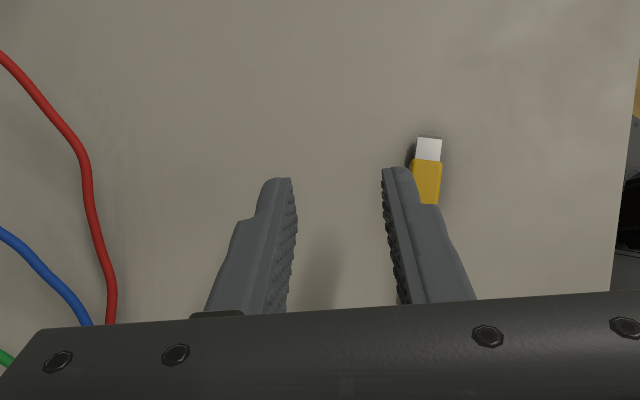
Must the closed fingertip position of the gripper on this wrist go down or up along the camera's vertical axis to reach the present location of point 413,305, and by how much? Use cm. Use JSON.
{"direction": "down", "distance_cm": 2.0}

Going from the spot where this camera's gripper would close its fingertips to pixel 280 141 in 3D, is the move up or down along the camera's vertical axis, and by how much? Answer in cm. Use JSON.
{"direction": "up", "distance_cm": 2.9}

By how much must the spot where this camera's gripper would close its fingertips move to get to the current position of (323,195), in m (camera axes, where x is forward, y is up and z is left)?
(0.062, 0.001, 0.005)

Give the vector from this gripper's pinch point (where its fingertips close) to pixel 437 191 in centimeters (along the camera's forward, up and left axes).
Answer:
(4.4, 0.2, -4.9)

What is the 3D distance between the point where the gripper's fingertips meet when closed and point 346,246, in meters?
0.06

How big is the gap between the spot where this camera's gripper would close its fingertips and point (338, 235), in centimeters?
6.2

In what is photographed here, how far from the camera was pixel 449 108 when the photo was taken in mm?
224

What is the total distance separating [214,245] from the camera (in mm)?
229

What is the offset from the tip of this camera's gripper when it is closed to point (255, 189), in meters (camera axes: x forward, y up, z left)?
(0.066, 0.004, 0.041)

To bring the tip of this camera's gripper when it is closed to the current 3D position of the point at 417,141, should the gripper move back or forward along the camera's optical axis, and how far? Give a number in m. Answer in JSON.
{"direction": "forward", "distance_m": 0.049}

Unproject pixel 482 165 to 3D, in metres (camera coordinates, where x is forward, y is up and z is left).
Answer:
(0.219, 0.017, -0.082)

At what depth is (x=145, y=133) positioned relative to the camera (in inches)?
9.42

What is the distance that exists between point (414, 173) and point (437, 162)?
1.2 centimetres

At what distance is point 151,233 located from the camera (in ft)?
0.76

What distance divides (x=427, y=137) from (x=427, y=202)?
0.03 metres

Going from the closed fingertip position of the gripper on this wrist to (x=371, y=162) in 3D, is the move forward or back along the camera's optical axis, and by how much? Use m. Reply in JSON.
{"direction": "forward", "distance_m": 0.061}

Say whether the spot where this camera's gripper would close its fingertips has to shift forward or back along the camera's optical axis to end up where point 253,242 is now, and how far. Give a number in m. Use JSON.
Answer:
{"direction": "back", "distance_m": 0.042}

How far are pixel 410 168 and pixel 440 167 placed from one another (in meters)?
0.01

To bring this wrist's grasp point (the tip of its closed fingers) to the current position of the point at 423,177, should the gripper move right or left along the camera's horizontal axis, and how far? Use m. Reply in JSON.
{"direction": "right", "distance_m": 0.043}

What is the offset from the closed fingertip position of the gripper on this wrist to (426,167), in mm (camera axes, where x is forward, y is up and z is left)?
(45, 14, -44)
